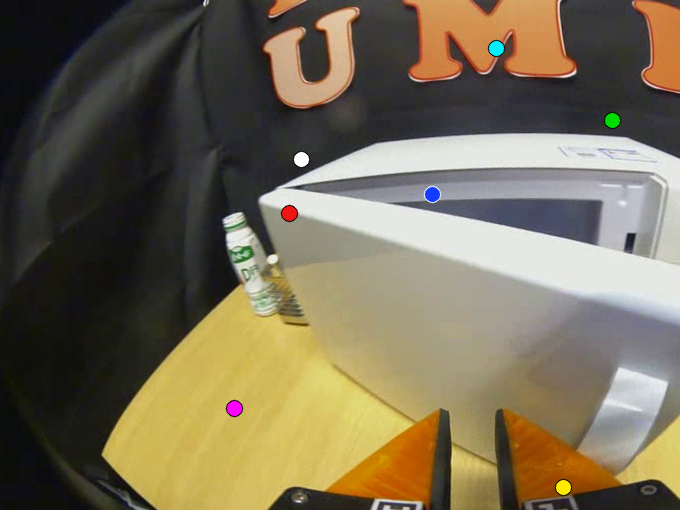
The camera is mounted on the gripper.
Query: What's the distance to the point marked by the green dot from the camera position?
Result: approximately 45.4 centimetres
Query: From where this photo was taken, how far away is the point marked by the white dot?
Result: approximately 90.3 centimetres
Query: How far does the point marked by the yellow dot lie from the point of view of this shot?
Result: approximately 5.7 centimetres
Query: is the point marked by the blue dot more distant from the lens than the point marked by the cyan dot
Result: no
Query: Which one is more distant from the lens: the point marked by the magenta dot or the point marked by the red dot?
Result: the point marked by the magenta dot
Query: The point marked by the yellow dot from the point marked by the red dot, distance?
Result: approximately 24.7 centimetres
